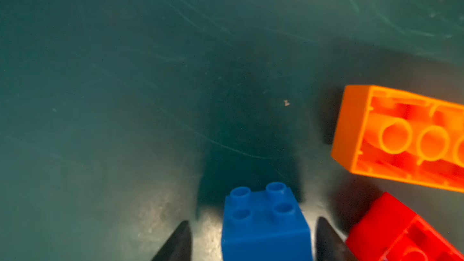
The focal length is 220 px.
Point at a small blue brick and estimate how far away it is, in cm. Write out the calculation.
Position in the image: (265, 230)
Opposite edges: (222, 230), (309, 230)
Size in pixels = 309 - 222 = 87 px
Physical size ~ 3.1 cm
Depth = focal length * physical size / size in pixels = 220 * 3.1 / 87 = 7.8 cm
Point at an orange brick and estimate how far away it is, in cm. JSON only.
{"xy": [409, 137], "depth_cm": 8.4}
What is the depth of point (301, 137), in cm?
10.4
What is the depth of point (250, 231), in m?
0.08
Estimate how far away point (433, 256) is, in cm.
9.5
